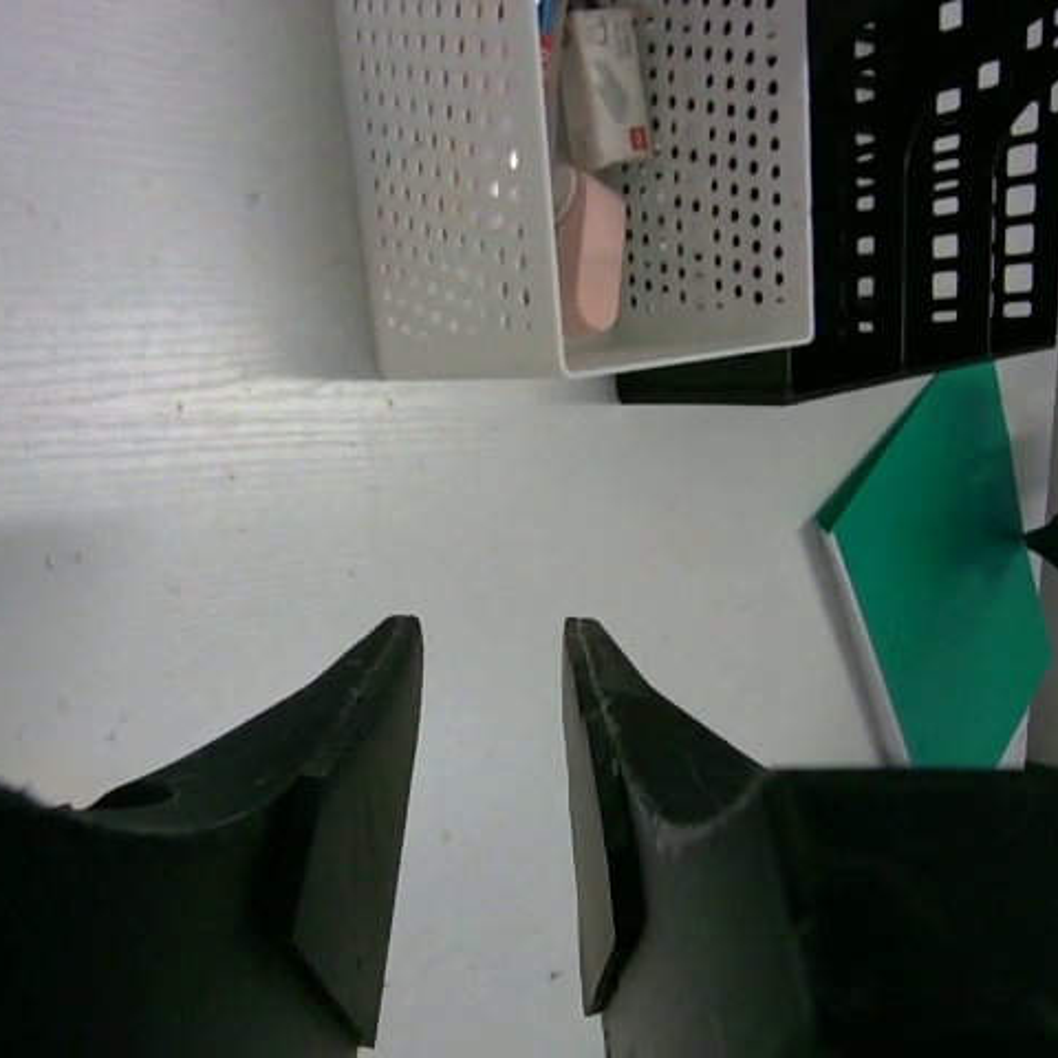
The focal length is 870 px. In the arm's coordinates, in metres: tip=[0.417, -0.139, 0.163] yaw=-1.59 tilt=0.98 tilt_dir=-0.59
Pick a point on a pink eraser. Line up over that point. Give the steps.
Pink eraser: pixel (591, 221)
Going straight down, the gripper lands at: (189, 549)
Offset right in the picture ≈ 0.135 m
Offset up in the picture ≈ 0.112 m
Picture right, in the arm's axes = (cos(yaw), sin(yaw)) = (cos(-1.59), sin(-1.59)) = (-0.019, -1.000)
Picture up, in the arm's axes = (-sin(yaw), cos(yaw)) = (1.000, -0.019)
Move = offset right × picture right + offset up × picture up = 0.135 × (-0.019, -1.000) + 0.112 × (1.000, -0.019) = (0.109, -0.137) m
Target = tip + move = (0.417, -0.139) + (0.109, -0.137) = (0.526, -0.276) m
Distance to move = √(0.109² + (-0.137)²) = 0.175 m
Lined up before the move (within 0.02 m)? 0.175 ≥ 0.02, so no
